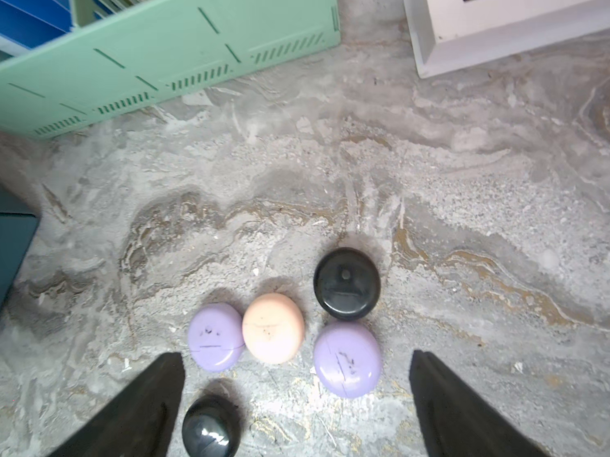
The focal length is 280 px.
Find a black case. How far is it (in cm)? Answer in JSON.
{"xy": [346, 283], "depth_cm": 19.9}
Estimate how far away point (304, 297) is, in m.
0.224
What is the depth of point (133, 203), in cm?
26.4
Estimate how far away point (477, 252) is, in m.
0.197
